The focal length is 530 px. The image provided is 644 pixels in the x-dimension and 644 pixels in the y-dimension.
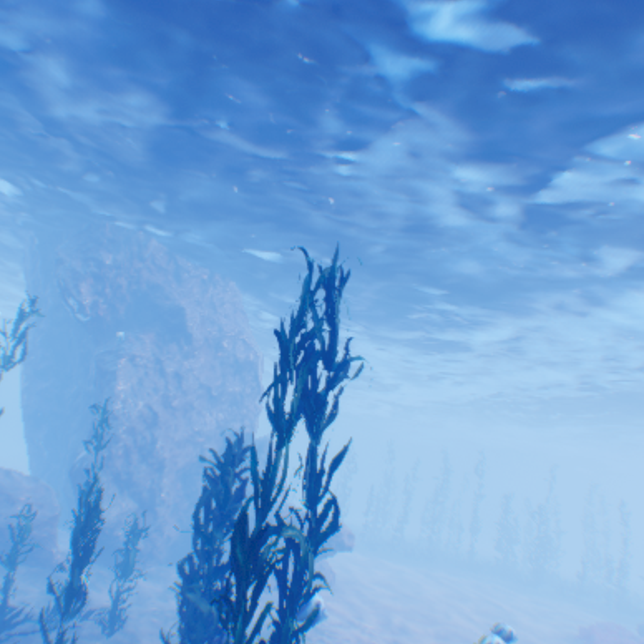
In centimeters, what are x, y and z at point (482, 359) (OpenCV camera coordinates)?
(925, 220, 3153)

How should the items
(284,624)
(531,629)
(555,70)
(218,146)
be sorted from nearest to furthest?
(284,624) → (555,70) → (218,146) → (531,629)

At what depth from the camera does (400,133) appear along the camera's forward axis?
12.7m

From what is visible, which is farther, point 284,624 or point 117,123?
point 117,123

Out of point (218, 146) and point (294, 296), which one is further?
point (294, 296)

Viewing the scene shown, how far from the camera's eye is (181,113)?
13.3 m

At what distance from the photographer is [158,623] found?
14.2 m

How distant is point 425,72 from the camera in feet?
35.2

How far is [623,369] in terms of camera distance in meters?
28.3

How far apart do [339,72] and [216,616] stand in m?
10.4

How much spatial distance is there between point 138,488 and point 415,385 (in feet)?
93.3

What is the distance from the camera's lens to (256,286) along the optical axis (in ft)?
84.7

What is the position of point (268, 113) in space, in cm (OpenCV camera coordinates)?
(-132, -498, 1277)

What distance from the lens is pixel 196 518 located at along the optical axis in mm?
8467

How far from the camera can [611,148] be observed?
39.5 ft

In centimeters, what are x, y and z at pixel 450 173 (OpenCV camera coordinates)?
(326, -380, 1392)

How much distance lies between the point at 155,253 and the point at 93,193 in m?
3.97

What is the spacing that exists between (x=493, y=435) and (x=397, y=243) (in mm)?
53747

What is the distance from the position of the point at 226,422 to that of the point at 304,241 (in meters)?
9.27

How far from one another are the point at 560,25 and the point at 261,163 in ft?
26.5

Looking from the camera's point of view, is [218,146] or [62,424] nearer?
[218,146]

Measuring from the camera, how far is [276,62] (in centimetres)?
1109

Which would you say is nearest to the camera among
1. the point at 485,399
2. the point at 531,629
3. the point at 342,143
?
the point at 342,143
